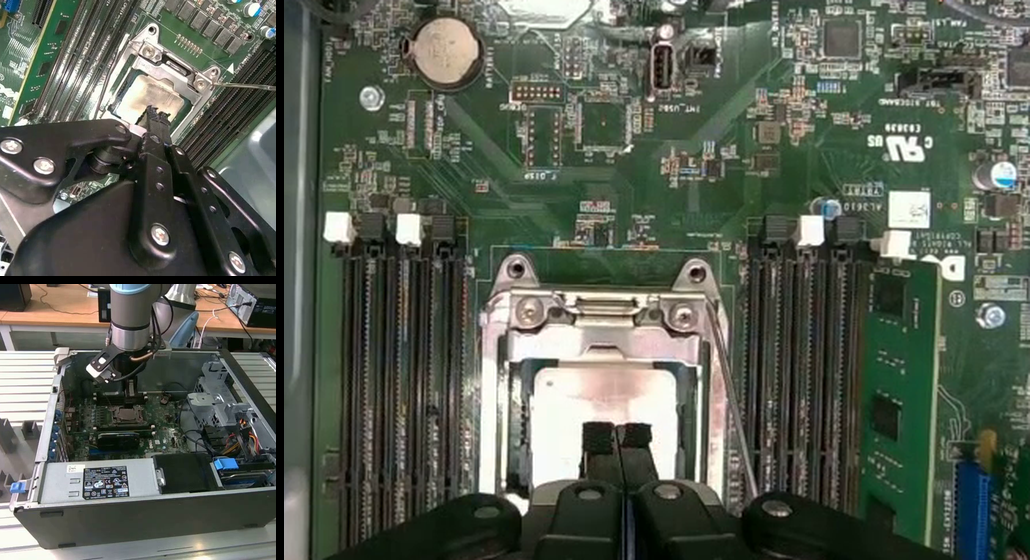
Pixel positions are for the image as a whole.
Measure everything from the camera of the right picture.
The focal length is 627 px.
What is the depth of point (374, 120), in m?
0.194
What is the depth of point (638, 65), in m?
0.194
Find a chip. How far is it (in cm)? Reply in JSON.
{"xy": [601, 389], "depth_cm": 18.5}
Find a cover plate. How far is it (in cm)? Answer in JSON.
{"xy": [601, 312], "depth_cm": 18.7}
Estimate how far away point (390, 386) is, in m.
0.191
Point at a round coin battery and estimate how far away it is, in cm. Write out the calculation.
Pixel: (445, 50)
Endpoints: (418, 23), (474, 79)
Size in the image = √((474 − 418)² + (79 − 23)²) = 79 px
True size ≈ 2.4 cm
Distance = focal length × true size ÷ size in the image = 627 × 2.4 ÷ 79 = 19.0 cm
